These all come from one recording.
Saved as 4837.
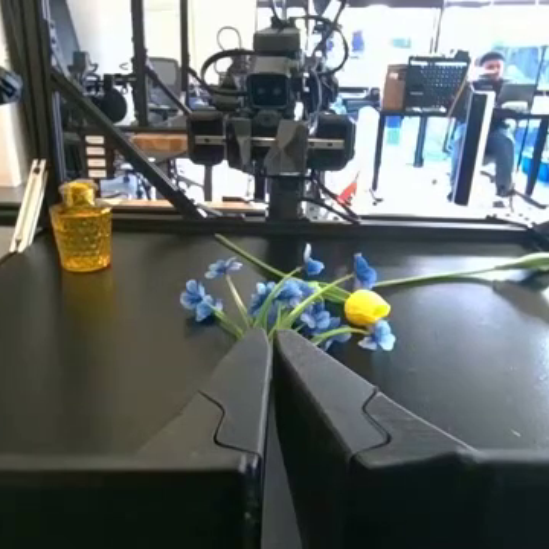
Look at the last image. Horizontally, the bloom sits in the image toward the right.
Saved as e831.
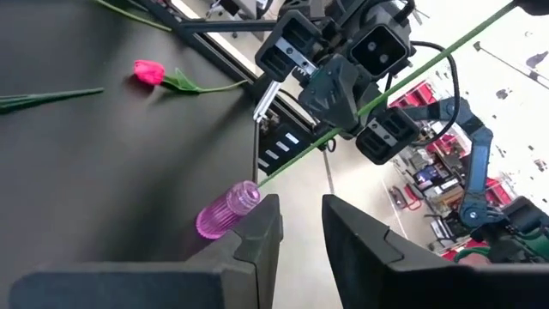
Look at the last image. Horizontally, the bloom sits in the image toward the left.
